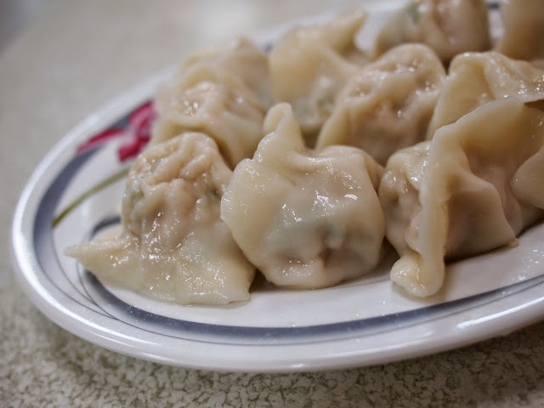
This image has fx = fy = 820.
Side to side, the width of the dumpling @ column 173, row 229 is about 4 cm.
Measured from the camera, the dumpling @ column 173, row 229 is 21 cm away.
